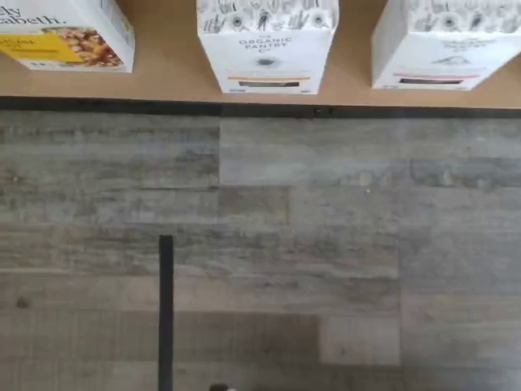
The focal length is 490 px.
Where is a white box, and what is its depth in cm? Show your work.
Pixel: (266, 46)
Endpoints: (203, 46), (330, 46)
Size in the image = 330 - 203 = 127 px
True size ≈ 11.9 cm
Depth = focal length · true size / size in the image = 490 · 11.9 / 127 = 45.9 cm
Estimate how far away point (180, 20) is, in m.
0.621
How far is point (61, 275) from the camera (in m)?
0.679
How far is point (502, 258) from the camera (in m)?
0.660
